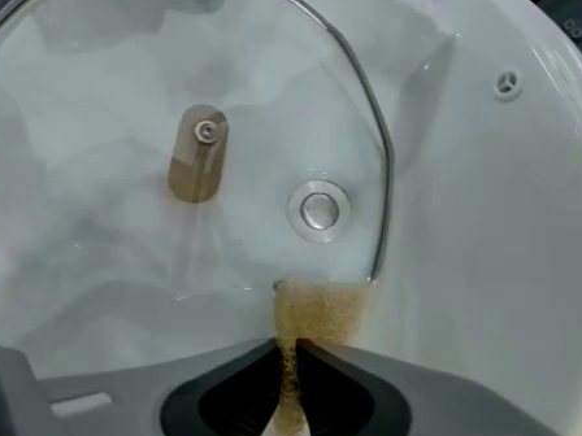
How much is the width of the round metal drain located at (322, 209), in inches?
2.3in
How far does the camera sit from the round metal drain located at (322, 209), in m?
0.177m
